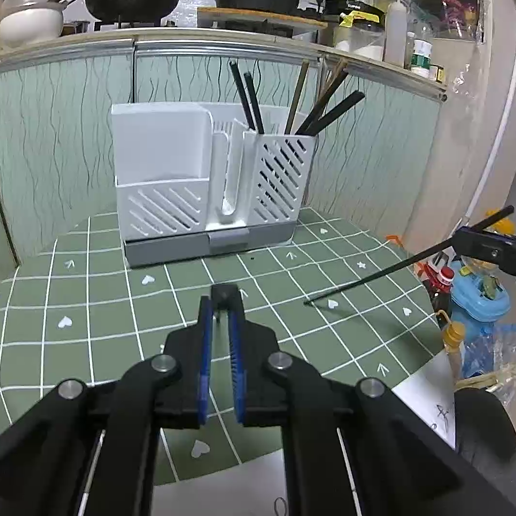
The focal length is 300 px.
Q: Could you tell me whether the white utensil holder at (192,167) would fit into a gap 0.09 m wide? Return a boolean.
A: false
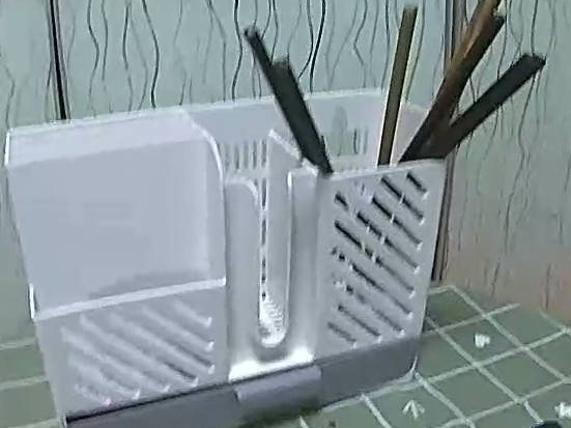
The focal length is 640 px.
Q: Could you tell me whether the white slotted utensil caddy at (210,285) would fit into a gap 0.4 m wide? Return a boolean.
A: true
